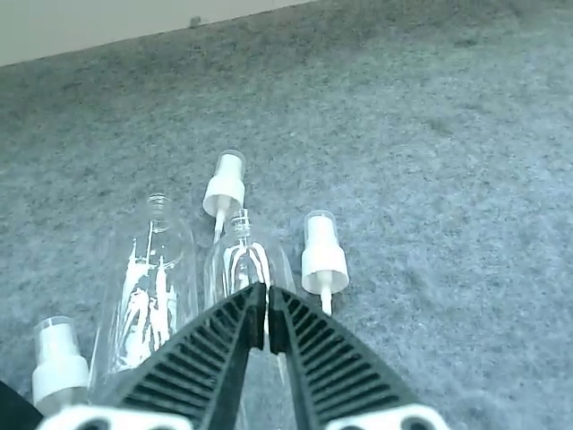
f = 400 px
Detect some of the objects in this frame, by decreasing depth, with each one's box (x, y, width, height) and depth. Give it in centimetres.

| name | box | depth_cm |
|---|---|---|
| white spray nozzle | [203, 150, 42, 92] | 22.6 |
| white spray nozzle | [302, 211, 47, 104] | 18.9 |
| clear plastic bottle | [204, 209, 92, 221] | 18.3 |
| white spray nozzle | [32, 316, 57, 100] | 17.2 |

